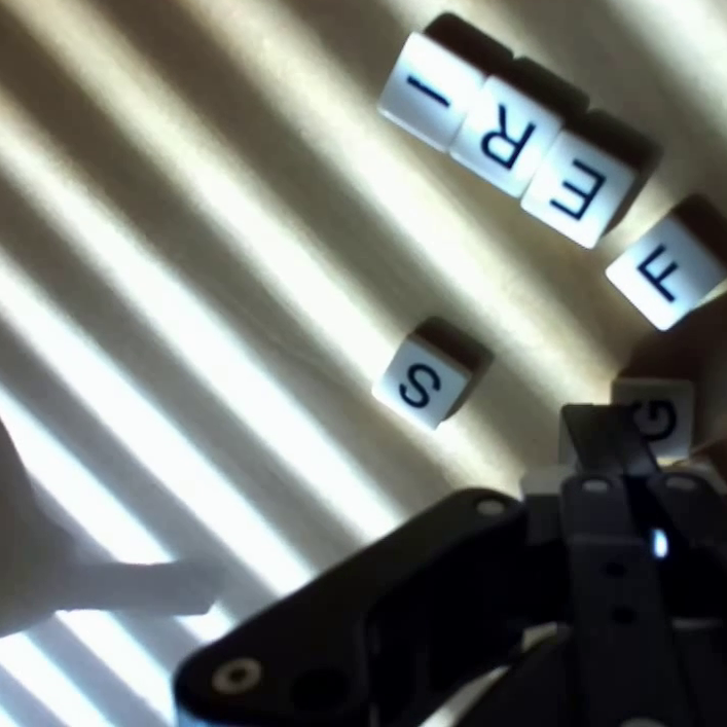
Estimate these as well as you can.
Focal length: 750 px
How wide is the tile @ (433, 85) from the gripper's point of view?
Width-wise, the tile @ (433, 85) comes in at 1.8 centimeters.
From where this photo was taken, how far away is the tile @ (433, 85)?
Relative to the camera, the tile @ (433, 85) sits at a depth of 15.7 centimeters.
